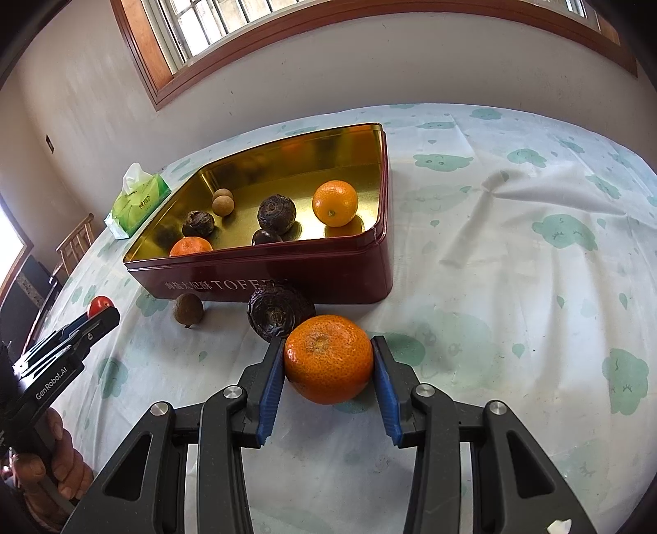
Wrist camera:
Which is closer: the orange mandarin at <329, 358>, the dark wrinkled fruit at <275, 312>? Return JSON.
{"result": "orange mandarin"}
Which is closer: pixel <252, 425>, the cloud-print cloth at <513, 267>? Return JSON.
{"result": "pixel <252, 425>"}
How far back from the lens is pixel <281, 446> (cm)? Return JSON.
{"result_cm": 10.6}
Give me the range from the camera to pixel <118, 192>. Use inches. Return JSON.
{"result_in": 45.0}
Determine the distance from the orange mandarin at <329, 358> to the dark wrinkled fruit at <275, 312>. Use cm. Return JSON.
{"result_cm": 4.7}
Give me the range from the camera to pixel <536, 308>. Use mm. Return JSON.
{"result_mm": 109}
